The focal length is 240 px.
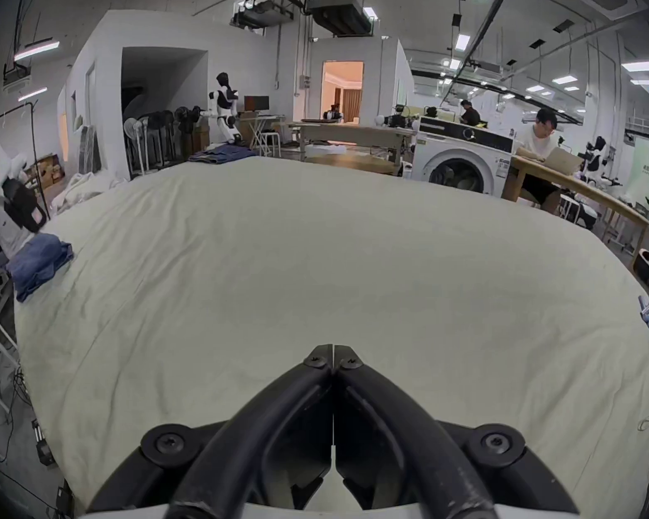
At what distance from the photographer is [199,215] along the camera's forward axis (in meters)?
0.478

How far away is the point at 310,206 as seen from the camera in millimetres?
540

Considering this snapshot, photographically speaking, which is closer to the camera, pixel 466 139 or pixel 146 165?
pixel 466 139

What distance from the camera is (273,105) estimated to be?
5200 mm

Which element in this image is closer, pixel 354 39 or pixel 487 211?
pixel 487 211

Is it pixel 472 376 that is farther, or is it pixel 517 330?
pixel 517 330

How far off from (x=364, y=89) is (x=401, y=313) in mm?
6458

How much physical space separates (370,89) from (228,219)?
20.528ft

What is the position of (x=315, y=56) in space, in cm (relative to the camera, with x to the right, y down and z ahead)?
(-29.0, -537.6, 472.5)

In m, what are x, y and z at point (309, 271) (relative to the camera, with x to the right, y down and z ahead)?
(-0.022, 0.017, 0.337)

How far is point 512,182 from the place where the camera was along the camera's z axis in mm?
1101

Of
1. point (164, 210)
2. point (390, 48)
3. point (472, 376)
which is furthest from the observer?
point (390, 48)

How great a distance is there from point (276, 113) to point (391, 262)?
6364 mm

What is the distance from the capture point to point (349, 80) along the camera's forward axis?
5325 mm

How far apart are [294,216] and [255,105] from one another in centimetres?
549.5

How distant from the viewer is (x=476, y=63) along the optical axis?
182.10 inches

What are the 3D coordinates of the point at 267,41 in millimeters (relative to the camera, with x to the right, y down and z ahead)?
(-1526, -5535, 4173)

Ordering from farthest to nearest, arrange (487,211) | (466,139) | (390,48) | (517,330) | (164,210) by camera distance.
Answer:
(390,48) → (466,139) → (487,211) → (164,210) → (517,330)

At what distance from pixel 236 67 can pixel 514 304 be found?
239.84 inches

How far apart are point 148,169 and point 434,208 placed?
4658 millimetres

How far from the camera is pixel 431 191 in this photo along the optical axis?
0.745m

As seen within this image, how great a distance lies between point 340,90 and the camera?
556.1 cm

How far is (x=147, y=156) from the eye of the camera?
3.122 meters
